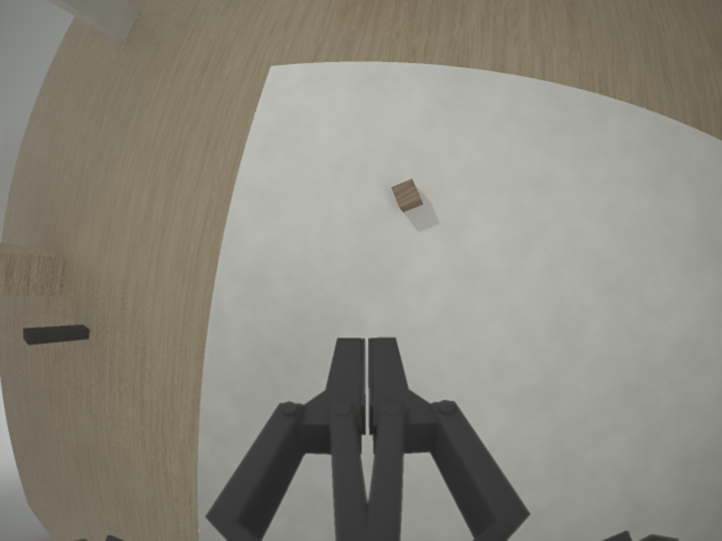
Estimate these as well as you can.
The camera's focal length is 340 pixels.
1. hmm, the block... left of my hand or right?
right
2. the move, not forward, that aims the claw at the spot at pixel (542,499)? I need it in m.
right by 0.204 m, down by 0.280 m
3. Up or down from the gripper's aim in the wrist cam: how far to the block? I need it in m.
up by 0.003 m
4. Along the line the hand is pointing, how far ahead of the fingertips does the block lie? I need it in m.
0.230 m
